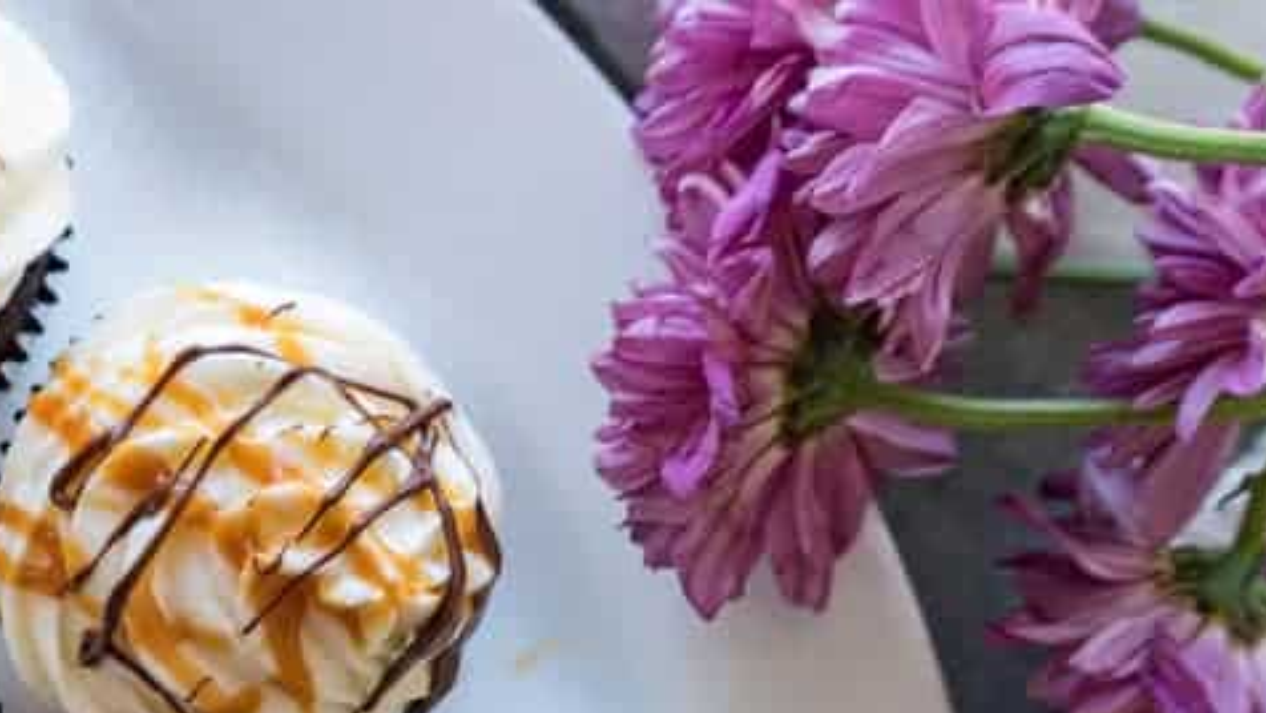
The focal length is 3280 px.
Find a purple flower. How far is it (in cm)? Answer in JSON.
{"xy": [746, 403], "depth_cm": 43.7}
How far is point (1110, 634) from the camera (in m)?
0.453
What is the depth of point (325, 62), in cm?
49.1
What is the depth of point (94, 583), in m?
0.458
